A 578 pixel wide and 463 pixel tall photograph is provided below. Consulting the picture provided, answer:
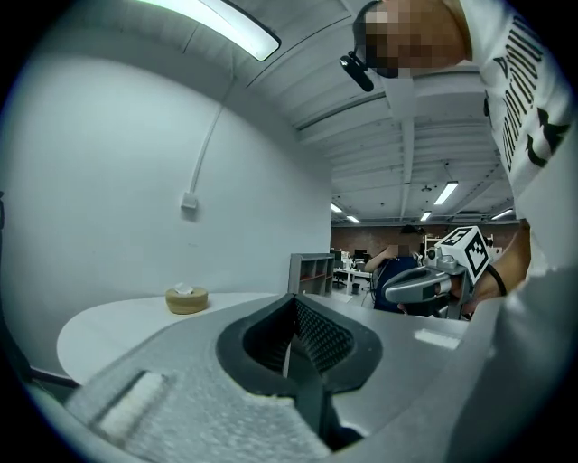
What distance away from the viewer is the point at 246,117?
3.178 feet

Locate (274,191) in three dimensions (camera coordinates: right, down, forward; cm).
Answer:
(-14.8, -35.1, 123.6)

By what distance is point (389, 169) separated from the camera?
196.1 cm

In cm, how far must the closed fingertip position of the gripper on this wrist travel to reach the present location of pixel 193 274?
89.6

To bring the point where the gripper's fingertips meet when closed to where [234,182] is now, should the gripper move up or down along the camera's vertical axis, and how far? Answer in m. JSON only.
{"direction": "up", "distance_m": 0.400}

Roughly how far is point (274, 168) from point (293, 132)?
67.8 centimetres

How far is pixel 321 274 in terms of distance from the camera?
5.489 ft

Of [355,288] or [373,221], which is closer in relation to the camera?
[355,288]

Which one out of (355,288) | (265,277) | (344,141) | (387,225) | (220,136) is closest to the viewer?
(220,136)

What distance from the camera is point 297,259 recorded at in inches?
53.21

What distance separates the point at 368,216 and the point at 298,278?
425.0cm

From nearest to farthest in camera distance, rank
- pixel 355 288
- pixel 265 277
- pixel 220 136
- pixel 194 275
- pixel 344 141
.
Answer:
pixel 194 275 < pixel 220 136 < pixel 265 277 < pixel 344 141 < pixel 355 288

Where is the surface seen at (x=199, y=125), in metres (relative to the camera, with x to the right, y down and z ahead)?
(-0.625, -0.714, 0.695)

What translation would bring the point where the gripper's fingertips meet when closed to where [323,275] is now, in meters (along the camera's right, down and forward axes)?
(0.442, 0.568, 1.621)

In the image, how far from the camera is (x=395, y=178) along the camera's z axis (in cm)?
220.2

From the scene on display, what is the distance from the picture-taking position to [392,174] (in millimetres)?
2085

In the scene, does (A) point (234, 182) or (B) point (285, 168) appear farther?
(B) point (285, 168)

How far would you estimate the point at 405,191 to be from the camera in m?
2.306

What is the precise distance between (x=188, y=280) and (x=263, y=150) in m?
1.189

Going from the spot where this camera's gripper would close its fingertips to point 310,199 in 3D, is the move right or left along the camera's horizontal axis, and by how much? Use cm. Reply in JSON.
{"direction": "right", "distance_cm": 25.0}

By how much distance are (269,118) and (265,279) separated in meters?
1.602

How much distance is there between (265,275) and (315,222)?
38.70 inches

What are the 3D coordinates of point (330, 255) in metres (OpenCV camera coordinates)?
(0.589, 0.383, 1.888)

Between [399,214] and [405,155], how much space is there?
3592 millimetres

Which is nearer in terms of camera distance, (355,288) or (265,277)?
(265,277)

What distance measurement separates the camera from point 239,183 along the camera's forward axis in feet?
3.189

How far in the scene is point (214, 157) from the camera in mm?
812
